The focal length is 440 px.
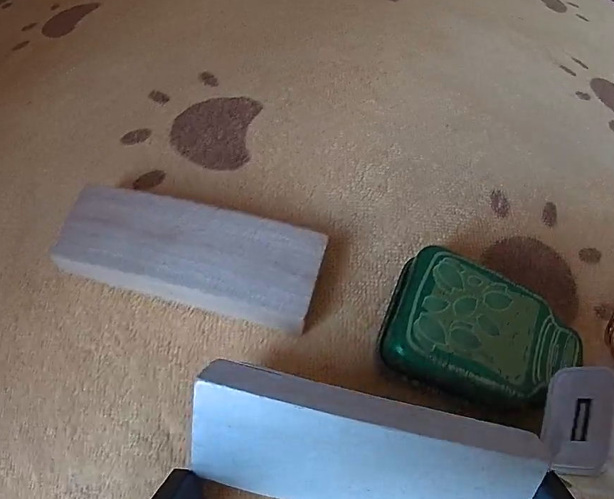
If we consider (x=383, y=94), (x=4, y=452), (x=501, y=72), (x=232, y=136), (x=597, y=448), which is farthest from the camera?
(x=501, y=72)

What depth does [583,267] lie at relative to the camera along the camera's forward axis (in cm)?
15.8

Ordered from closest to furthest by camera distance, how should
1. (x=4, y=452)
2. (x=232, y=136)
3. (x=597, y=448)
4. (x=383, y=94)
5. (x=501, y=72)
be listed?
1. (x=597, y=448)
2. (x=4, y=452)
3. (x=232, y=136)
4. (x=383, y=94)
5. (x=501, y=72)

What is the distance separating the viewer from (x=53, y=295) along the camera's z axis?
138mm

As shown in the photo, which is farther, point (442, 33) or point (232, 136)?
point (442, 33)

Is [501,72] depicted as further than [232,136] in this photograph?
Yes

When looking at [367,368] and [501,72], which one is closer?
[367,368]

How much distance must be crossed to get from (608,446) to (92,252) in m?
0.160

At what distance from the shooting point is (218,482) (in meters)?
0.104

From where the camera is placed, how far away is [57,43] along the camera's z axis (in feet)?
0.715

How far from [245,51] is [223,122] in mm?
54

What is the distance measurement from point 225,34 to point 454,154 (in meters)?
0.136

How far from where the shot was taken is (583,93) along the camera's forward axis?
0.740 feet

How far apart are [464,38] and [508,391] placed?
21.2 centimetres

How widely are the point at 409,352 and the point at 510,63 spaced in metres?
0.201

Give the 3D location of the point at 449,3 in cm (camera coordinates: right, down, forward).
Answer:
(8.7, -17.4, 25.6)

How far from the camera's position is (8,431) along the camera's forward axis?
0.372ft

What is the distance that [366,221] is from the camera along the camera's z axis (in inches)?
6.24

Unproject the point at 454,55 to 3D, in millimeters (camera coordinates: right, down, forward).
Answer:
(77, -114, 222)

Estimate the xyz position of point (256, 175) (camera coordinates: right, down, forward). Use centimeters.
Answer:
(-1.9, -2.9, 16.6)

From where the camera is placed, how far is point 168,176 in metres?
0.164

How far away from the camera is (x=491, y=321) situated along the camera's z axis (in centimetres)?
12.2

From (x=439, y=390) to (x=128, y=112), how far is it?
0.564 feet
